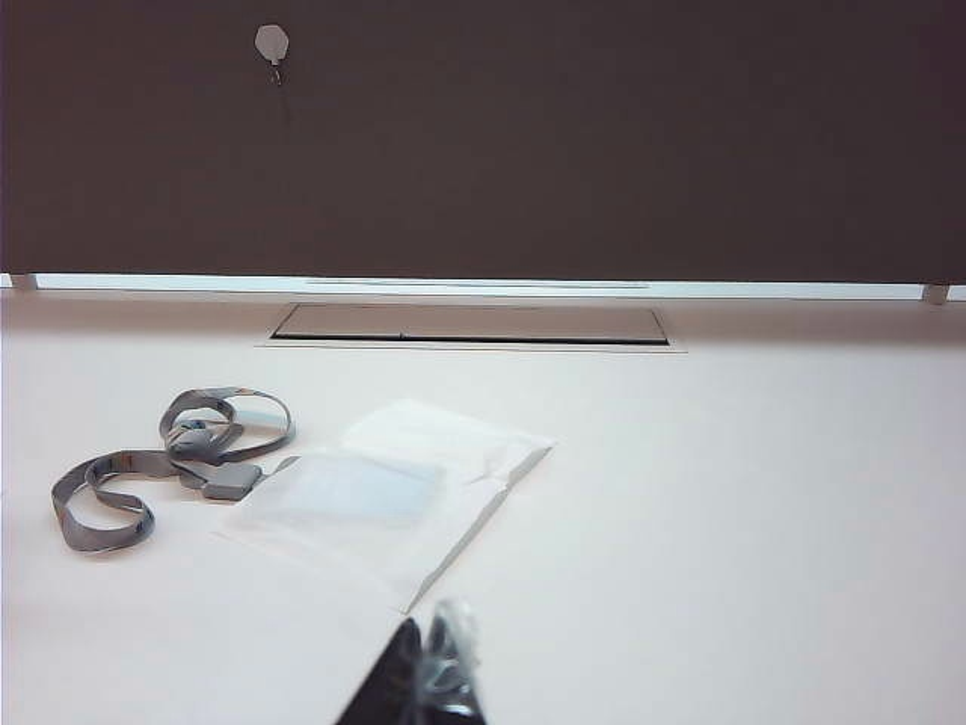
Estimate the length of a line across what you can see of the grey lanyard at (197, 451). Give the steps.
True size ≈ 16.1 cm
Opposite edges: (56, 512), (289, 412)
Size in the image = √((289 − 56)² + (512 − 412)²) = 254 px
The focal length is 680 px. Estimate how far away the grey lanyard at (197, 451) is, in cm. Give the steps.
Distance = focal length × true size ÷ size in the image = 680 × 16.1 ÷ 254 = 43.1 cm
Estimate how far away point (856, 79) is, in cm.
64.7
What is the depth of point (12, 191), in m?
0.71
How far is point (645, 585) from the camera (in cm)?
34.9
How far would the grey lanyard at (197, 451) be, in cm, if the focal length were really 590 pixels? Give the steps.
Distance = focal length × true size ÷ size in the image = 590 × 16.1 ÷ 254 = 37.4 cm
